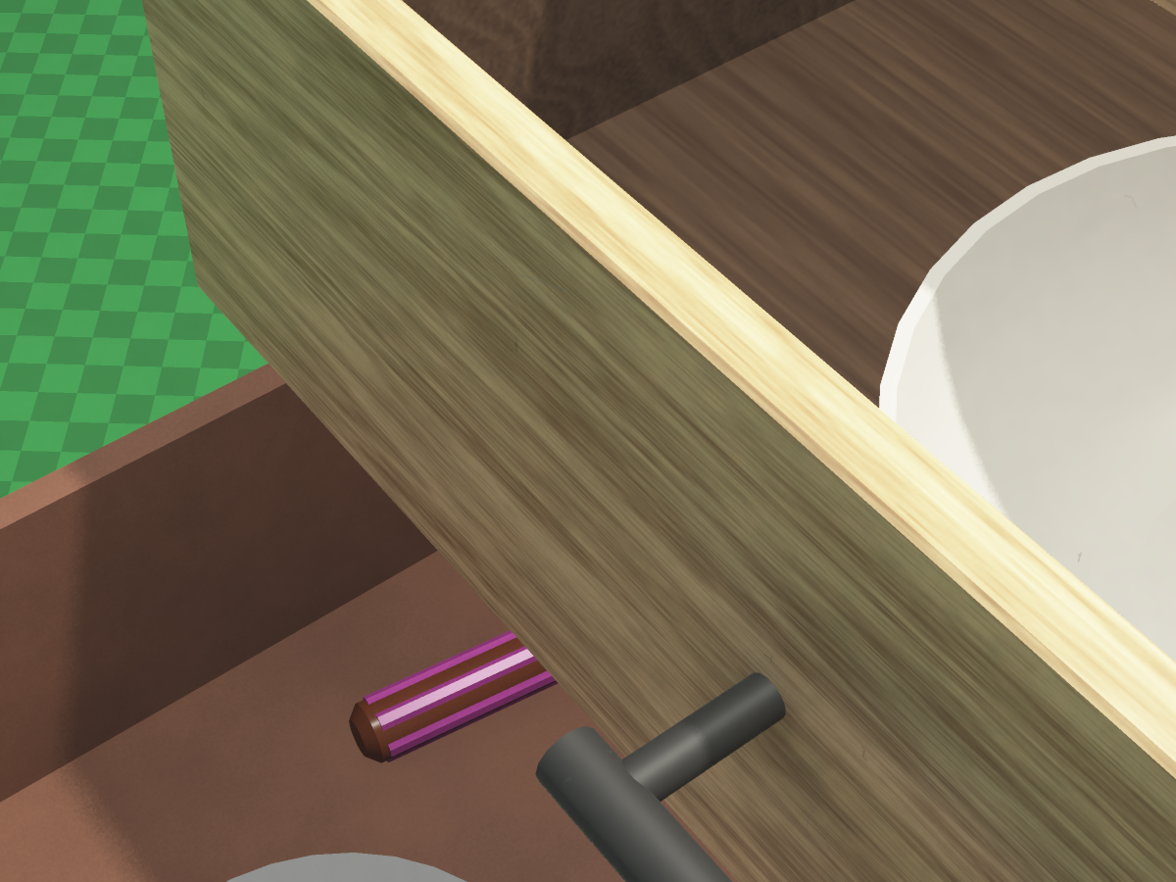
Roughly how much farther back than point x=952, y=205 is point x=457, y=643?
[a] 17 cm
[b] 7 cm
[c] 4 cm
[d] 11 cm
[b] 7 cm
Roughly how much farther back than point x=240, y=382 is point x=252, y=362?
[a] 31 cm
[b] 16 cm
[a] 31 cm
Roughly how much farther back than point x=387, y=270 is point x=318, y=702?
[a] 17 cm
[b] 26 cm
[a] 17 cm
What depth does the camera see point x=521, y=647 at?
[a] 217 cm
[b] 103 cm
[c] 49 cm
[c] 49 cm
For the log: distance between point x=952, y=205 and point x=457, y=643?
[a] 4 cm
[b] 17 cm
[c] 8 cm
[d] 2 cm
[b] 17 cm
